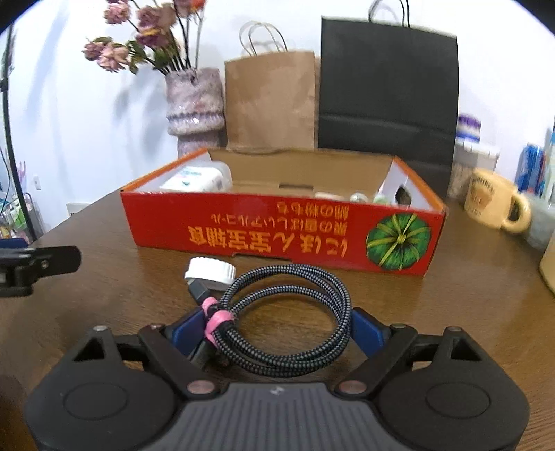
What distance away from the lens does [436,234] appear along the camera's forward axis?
20.1 cm

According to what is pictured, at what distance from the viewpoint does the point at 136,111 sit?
2.077 ft

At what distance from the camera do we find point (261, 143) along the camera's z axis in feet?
1.71

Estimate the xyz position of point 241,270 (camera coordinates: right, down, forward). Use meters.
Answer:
(-0.035, 0.019, 0.244)

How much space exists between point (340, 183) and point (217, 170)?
8.63 inches

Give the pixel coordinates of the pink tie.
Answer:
(217, 317)

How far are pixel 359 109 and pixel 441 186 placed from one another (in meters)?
0.21

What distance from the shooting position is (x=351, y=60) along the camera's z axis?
1.153 feet

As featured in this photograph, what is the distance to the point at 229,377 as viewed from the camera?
135 mm

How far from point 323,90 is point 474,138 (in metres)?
0.30

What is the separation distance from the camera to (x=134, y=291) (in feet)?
0.71

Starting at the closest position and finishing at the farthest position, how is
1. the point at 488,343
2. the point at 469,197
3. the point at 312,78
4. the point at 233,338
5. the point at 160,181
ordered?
1. the point at 233,338
2. the point at 488,343
3. the point at 160,181
4. the point at 469,197
5. the point at 312,78

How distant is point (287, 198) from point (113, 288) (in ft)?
0.63

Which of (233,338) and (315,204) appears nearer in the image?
(233,338)

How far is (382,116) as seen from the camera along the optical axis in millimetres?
388

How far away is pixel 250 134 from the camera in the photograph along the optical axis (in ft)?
1.72

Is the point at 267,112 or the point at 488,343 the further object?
the point at 267,112

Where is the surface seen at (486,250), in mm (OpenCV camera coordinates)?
(286, 1, 270)

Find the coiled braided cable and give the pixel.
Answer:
(288, 305)
